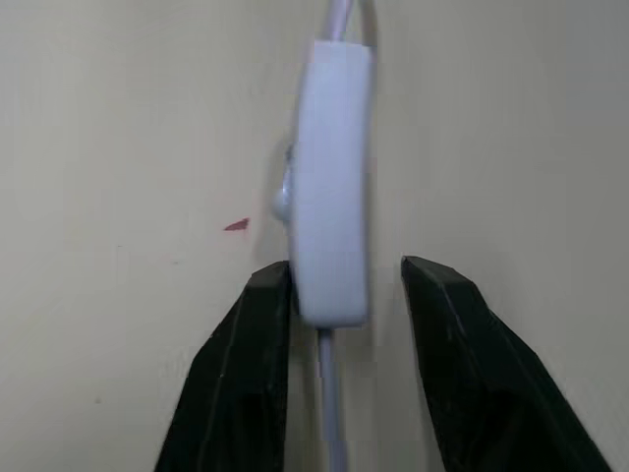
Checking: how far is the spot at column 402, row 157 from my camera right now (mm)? Roughly 116 mm
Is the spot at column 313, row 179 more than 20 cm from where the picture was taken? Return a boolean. False
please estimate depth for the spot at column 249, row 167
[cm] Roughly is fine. Roughly 12 cm
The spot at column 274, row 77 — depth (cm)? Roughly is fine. Roughly 12 cm
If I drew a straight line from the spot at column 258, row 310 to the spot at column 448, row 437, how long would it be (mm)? Roughly 42 mm
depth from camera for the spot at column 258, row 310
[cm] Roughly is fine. Roughly 7 cm
